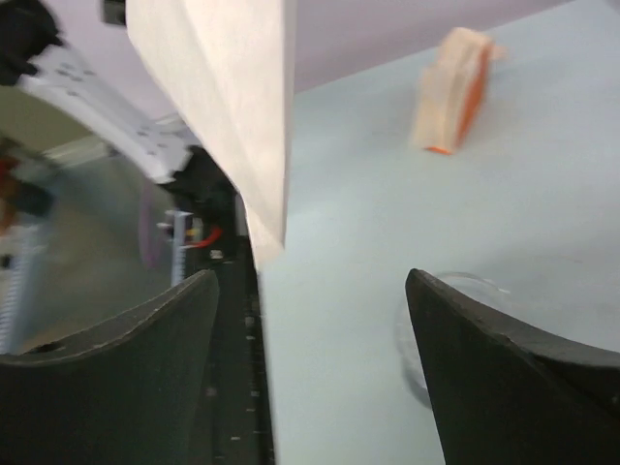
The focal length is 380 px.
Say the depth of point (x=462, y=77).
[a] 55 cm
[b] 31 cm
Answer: a
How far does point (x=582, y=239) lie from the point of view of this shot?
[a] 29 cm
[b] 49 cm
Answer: b
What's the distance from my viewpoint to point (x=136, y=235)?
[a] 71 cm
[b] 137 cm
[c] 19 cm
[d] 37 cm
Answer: a
